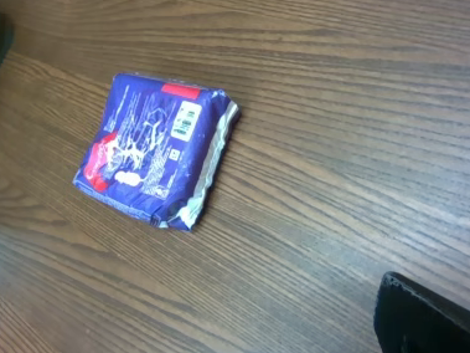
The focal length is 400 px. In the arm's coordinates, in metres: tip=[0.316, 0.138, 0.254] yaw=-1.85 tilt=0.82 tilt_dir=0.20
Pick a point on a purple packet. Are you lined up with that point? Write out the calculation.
Purple packet: at (153, 155)
Where the gripper would land, going straight down: (325, 270)
Error right in the image ≈ -0.129 m
Error up in the image ≈ 0.096 m
Image right, in the arm's axes = (cos(yaw), sin(yaw)) = (cos(-1.85), sin(-1.85)) = (-0.276, -0.961)
Image up, in the arm's axes = (-sin(yaw), cos(yaw)) = (0.961, -0.276)
Move = error right * image right + error up * image up = -0.129 * (-0.276, -0.961) + 0.096 * (0.961, -0.276) = (0.128, 0.097) m
New position = tip + move = (0.316, 0.138) + (0.128, 0.097) = (0.444, 0.235) m
Length of the move = sqrt(0.128^2 + 0.097^2) = 0.161 m
Lined up (within 0.02 m)? 0.161 >= 0.02, so no
